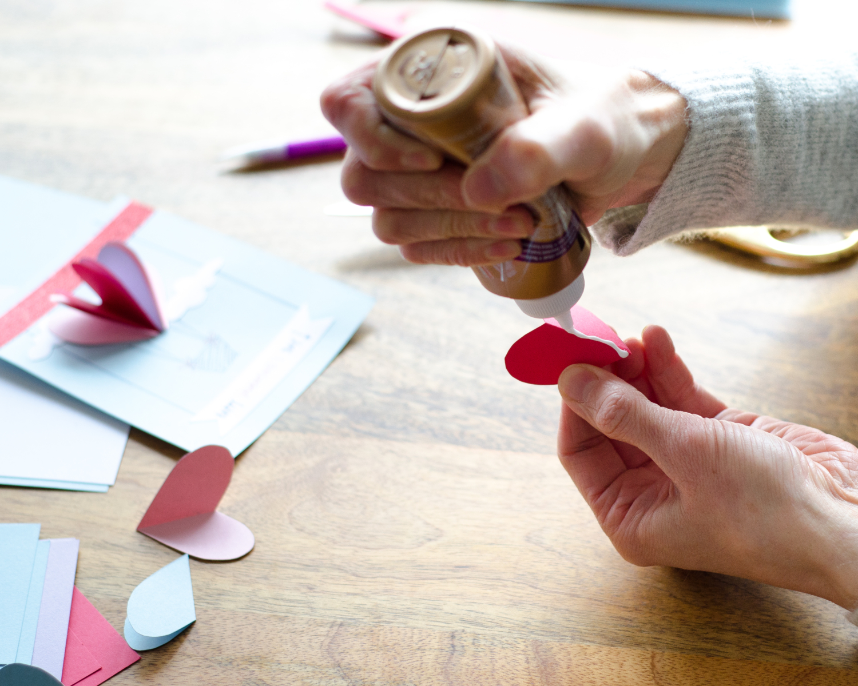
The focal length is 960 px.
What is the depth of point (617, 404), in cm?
37.3
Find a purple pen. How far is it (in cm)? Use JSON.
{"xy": [282, 152], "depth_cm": 58.1}
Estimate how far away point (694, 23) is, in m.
0.657
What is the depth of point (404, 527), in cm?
40.3
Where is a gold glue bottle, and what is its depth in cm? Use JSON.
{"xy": [463, 126], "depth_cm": 30.3}
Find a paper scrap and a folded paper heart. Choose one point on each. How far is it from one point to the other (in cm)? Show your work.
Paper scrap: at (55, 605), depth ~ 38.2 cm
Folded paper heart: at (564, 348), depth ~ 39.5 cm
Difference in the image plane ~ 22.8 cm
Depth difference = 39.5 - 38.2 = 1.3 cm
Straight-line distance = sqrt(difference in the image plane**2 + depth difference**2) = sqrt(22.8**2 + 1.3**2) = 22.8 cm
